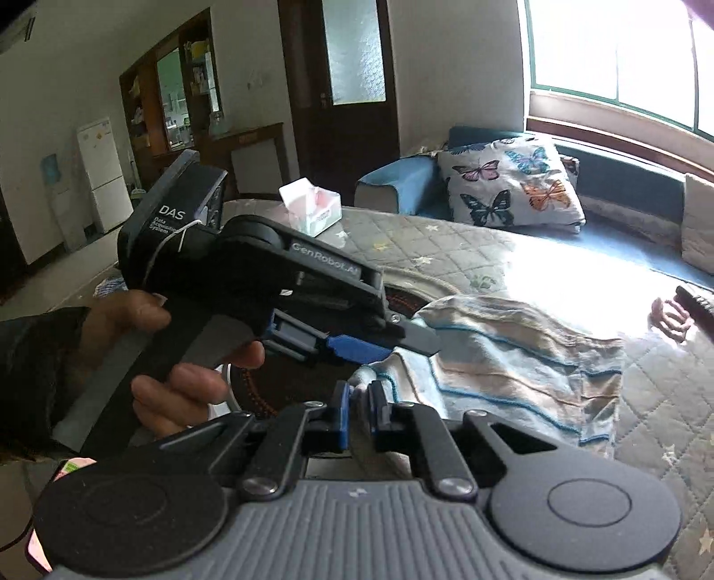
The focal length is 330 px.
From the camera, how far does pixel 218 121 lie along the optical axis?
2384 millimetres

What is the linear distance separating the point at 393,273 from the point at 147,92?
14.828 feet

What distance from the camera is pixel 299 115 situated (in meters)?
2.18

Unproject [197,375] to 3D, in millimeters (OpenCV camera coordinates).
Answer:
(-77, 32, 147)

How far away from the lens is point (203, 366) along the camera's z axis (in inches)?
6.10

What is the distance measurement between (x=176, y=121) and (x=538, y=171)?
4.12 metres

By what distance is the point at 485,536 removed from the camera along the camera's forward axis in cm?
4.1

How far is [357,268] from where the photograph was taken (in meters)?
0.17

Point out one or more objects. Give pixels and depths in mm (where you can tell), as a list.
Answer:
- butterfly pillow (512, 183): 1249 mm
- quilted table cover (646, 401)

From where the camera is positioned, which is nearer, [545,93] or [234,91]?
[545,93]

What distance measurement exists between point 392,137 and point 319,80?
32.61 inches

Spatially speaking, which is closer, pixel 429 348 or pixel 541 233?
pixel 429 348

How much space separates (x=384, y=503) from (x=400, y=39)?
2.18 metres

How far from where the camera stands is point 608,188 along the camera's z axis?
1.25m

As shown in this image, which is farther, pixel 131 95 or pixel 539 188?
pixel 131 95

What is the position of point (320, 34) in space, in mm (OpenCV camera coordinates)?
(-279, -2095, 1876)

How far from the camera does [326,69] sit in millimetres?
2057

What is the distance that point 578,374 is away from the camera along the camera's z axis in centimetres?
22.4
